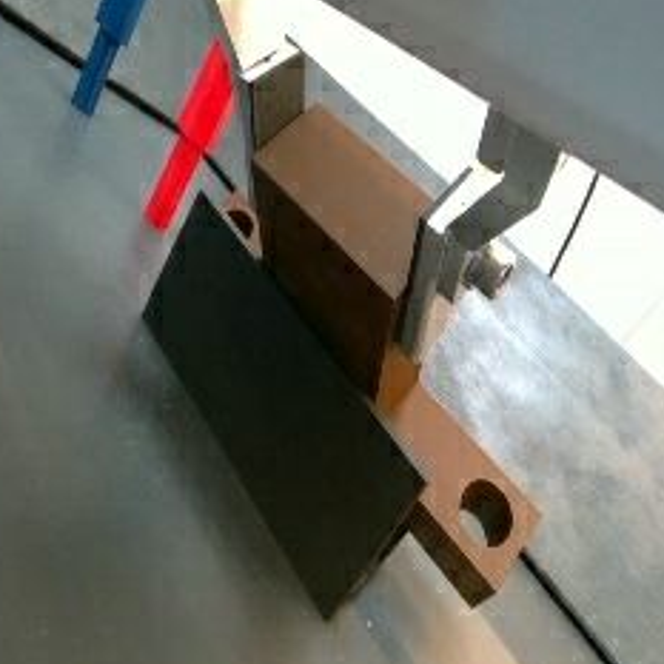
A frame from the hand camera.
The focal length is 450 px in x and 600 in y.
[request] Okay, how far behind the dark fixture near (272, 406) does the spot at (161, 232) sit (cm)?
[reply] About 11.0 cm.
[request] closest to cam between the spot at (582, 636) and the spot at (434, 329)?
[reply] The spot at (434, 329) is closest.
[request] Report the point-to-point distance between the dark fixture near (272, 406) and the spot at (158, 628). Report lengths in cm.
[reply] The distance is about 6.7 cm.
